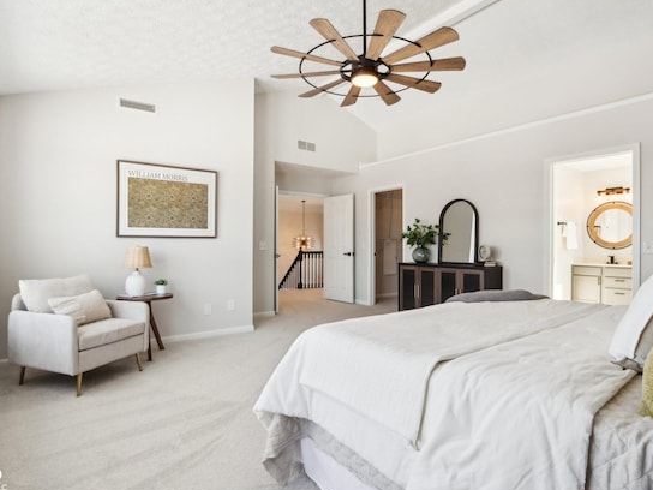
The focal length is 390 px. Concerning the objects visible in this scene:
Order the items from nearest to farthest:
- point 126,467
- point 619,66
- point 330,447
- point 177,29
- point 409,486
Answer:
point 409,486
point 330,447
point 126,467
point 177,29
point 619,66

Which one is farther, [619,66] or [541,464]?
[619,66]

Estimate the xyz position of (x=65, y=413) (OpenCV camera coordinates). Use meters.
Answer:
(-1.72, 1.11, 2.62)

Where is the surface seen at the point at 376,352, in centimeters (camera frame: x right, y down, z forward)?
(19, 41, 148)

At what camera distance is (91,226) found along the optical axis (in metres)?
4.03

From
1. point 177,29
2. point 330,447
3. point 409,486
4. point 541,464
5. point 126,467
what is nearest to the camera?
point 541,464

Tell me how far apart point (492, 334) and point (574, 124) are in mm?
3628

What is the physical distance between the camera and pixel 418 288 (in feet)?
18.1

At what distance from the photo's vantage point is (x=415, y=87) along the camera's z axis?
2.64 meters

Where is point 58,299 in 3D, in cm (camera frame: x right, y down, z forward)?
(-215, 44, 318)

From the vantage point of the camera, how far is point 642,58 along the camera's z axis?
394 centimetres

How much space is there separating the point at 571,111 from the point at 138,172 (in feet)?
16.2

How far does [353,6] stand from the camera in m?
3.38

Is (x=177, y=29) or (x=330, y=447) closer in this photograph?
(x=330, y=447)

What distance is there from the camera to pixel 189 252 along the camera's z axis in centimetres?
457

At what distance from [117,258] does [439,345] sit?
375cm

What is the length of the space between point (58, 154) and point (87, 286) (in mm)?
1356

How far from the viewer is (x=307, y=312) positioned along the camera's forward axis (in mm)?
6242

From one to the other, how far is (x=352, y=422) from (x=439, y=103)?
5404mm

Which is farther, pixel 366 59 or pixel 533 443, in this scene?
pixel 366 59

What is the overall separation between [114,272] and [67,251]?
1.51 ft

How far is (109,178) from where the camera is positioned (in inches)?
162

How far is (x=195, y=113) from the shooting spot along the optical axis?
4.60 m
